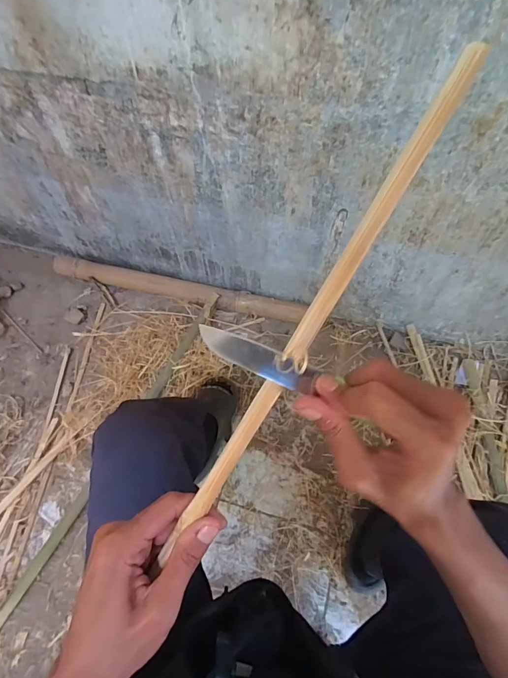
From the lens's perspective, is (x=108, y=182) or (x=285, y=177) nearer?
(x=285, y=177)

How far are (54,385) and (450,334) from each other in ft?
3.87

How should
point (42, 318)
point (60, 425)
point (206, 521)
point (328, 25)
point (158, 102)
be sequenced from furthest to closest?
1. point (42, 318)
2. point (60, 425)
3. point (158, 102)
4. point (328, 25)
5. point (206, 521)

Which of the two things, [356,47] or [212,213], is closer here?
[356,47]

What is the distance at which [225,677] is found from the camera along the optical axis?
338 millimetres

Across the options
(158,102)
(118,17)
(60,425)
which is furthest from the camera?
(60,425)

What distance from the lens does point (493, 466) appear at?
2.964ft

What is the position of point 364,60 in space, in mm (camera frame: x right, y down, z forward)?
(173, -432, 612)

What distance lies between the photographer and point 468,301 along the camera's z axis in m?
0.97

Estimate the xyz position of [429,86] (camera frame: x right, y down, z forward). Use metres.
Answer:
(0.278, -0.394, 0.610)

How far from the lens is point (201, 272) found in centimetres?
121.6

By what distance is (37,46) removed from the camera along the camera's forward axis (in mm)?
766

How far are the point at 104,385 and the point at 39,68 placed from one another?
2.334ft

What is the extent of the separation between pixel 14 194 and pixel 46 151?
0.26 meters

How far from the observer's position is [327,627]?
791 millimetres

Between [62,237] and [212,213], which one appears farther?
[62,237]

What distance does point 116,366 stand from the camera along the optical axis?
3.530ft

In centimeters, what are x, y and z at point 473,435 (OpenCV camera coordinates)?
(57.0, 25.2, 94.1)

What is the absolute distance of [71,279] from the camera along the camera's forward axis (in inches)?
52.35

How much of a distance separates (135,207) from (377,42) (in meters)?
0.70

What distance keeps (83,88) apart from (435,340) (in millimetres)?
1081

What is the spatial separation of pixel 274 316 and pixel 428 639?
911mm

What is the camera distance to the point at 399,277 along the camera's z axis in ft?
3.19
